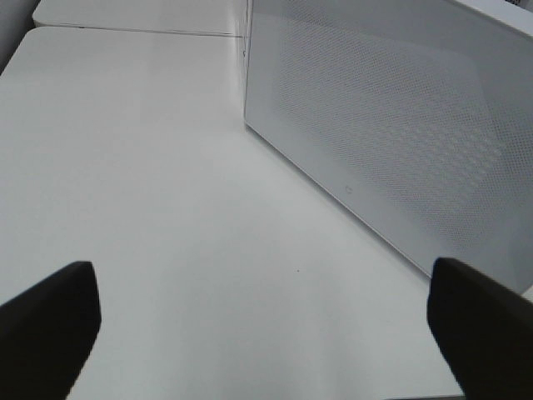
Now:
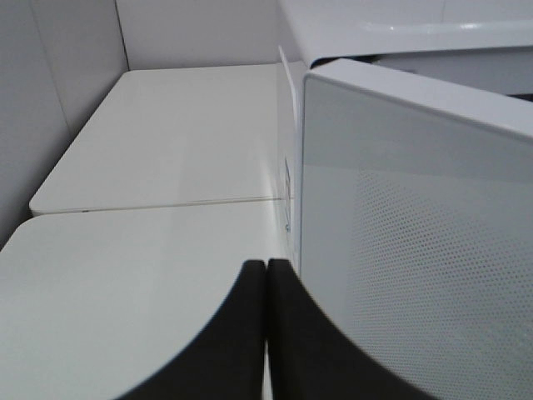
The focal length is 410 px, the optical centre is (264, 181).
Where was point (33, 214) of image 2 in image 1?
[36, 25]
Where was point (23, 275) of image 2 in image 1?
[39, 66]
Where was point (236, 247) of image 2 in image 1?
[205, 66]
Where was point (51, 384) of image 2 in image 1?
[75, 129]
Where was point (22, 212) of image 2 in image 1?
[24, 23]
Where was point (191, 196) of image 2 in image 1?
[170, 27]
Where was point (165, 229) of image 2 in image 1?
[149, 48]
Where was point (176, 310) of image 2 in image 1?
[160, 99]
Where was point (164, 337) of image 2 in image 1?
[153, 112]
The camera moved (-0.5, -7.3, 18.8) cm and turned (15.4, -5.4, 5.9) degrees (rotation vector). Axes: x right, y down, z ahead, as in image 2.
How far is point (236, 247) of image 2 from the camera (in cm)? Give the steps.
Match in image 1: (205, 66)
Lens distortion: small
Without the rotation = (205, 66) rotated by (-15.4, 5.4, -5.9) degrees = (240, 184)
Disparity in y = 184 - 247 = -63 px
Pixels from centre = 184 - 181 = 3 px
Depth = (focal length * move down - pixels from centre * move ahead) / disparity = (410 * (-7.3) - 3 * 18.8) / (-63) = (-2993 - 56.4) / (-63) = -3049.4 / (-63) = 48.4 cm
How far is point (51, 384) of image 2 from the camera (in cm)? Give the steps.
Match in image 1: (75, 129)
Lens distortion: small
Without the rotation = (75, 129) rotated by (-15.4, 5.4, -5.9) degrees = (120, 257)
Disparity in y = 257 - 384 = -127 px
Pixels from centre = 257 - 181 = 76 px
Depth = (focal length * move down - pixels from centre * move ahead) / disparity = (410 * (-7.3) - 76 * 18.8) / (-127) = (-2993 - 1428.8) / (-127) = -4421.8 / (-127) = 34.8 cm
